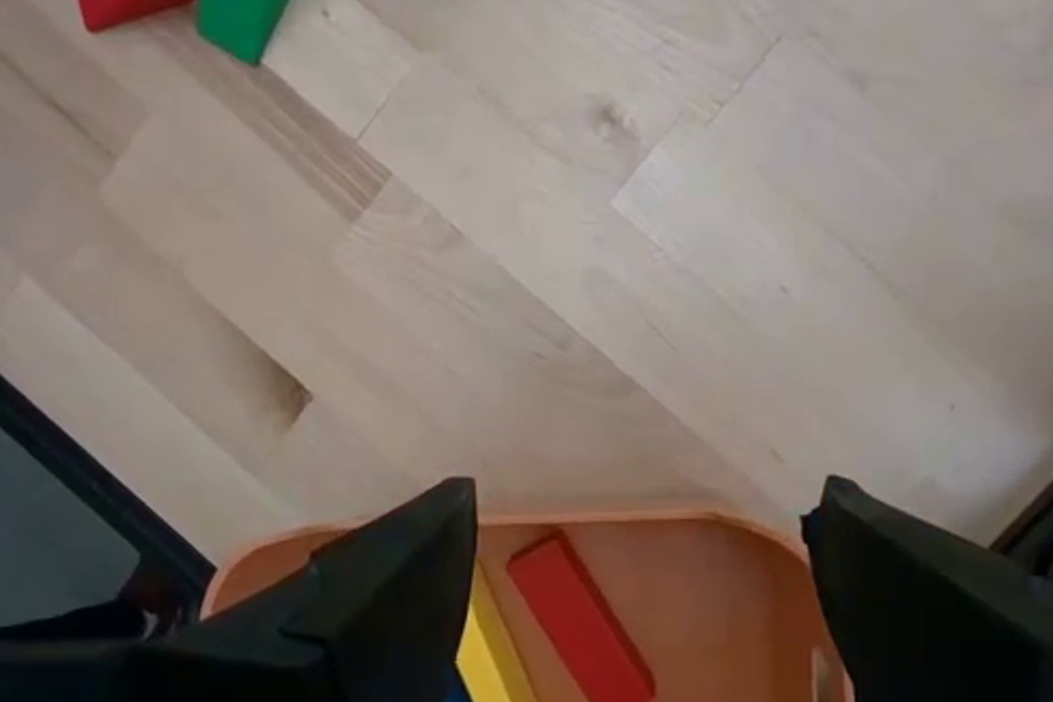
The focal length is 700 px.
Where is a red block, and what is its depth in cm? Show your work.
Location: (586, 634)
Opposite edges: (555, 645), (611, 609)
Apparent span = sqrt((611 - 555)^2 + (645 - 609)^2) = 67 px
Physical span ≈ 2.7 cm
Depth = focal length * physical span / apparent span = 700 * 2.7 / 67 = 28.2 cm
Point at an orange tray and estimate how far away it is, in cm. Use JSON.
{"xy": [705, 582], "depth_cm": 28.6}
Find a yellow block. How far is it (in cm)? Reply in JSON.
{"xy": [489, 664], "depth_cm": 27.0}
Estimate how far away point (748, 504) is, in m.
0.284
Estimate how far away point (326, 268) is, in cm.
29.4
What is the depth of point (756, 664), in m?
0.285
